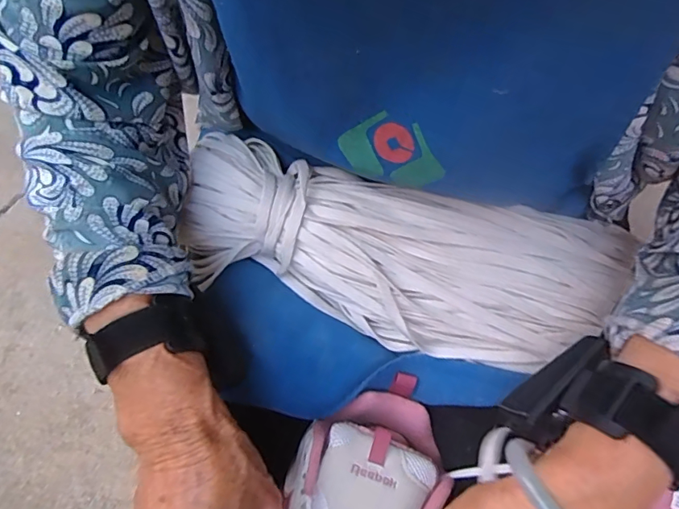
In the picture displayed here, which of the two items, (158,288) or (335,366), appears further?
(335,366)

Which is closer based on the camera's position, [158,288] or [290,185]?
[158,288]

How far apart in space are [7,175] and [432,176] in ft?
2.868

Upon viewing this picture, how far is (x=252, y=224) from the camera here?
0.339 m

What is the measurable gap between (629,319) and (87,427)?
0.713 metres

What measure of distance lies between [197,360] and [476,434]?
199 millimetres

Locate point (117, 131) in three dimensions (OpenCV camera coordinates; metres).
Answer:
(-0.125, -0.069, 0.274)

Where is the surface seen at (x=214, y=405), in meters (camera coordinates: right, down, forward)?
(-0.067, 0.081, 0.259)

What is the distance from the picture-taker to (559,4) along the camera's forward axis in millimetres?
189

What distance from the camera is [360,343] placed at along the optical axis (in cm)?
38.3

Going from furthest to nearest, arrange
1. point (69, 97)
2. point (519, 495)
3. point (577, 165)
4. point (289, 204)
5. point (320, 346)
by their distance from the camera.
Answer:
point (320, 346) → point (289, 204) → point (577, 165) → point (69, 97) → point (519, 495)

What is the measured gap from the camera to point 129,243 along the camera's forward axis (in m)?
0.262

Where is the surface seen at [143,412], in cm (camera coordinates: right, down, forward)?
(-10.1, 8.2, 25.1)

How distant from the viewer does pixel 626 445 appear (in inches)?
8.25

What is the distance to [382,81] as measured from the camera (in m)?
0.252

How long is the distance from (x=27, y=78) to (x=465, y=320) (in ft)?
0.979

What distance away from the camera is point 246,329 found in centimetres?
35.4

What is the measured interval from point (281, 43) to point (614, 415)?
0.766ft

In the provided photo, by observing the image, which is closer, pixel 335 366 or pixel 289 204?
pixel 289 204

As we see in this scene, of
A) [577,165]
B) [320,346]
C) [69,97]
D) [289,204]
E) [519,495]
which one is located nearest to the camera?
[519,495]

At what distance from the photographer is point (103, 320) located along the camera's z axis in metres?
0.259

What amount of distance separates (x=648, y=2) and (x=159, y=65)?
0.852 ft

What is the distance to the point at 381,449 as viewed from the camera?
32.2cm
